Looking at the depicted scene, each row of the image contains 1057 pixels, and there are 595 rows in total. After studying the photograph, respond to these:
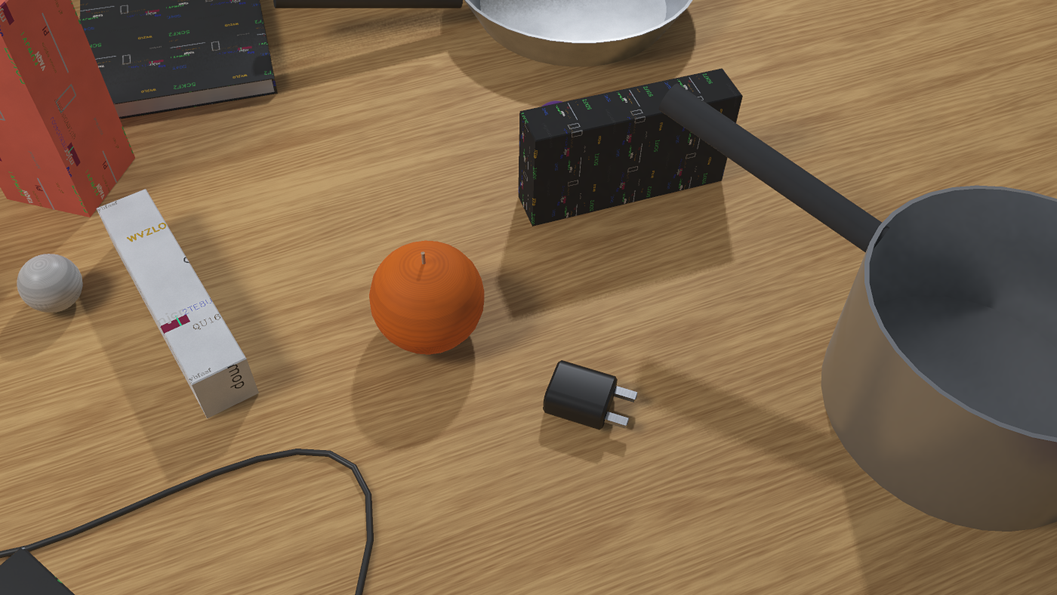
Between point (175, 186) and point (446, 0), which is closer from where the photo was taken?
point (175, 186)

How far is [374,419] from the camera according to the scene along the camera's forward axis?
25.82 inches

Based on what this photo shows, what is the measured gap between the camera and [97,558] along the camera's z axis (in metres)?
0.59

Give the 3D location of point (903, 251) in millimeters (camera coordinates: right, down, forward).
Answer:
(266, -32, 680)

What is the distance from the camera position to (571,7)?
3.122ft

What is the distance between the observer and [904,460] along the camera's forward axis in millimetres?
598

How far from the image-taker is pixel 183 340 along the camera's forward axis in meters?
0.64

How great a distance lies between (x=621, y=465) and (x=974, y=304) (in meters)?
0.31

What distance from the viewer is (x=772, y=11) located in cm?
96.1

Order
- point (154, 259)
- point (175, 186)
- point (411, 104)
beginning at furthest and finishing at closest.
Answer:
point (411, 104), point (175, 186), point (154, 259)

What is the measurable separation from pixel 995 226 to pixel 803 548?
266 millimetres

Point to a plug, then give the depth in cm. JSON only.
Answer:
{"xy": [584, 396], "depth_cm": 64.2}

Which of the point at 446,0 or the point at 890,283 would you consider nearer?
the point at 890,283

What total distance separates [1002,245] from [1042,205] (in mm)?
45

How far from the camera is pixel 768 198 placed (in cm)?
79.6

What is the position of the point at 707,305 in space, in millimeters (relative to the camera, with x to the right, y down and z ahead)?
(136, 6, 724)

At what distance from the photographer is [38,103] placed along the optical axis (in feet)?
2.23

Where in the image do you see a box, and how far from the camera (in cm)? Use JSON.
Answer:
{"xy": [179, 303], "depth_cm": 66.0}

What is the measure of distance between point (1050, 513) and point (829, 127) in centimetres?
38.8
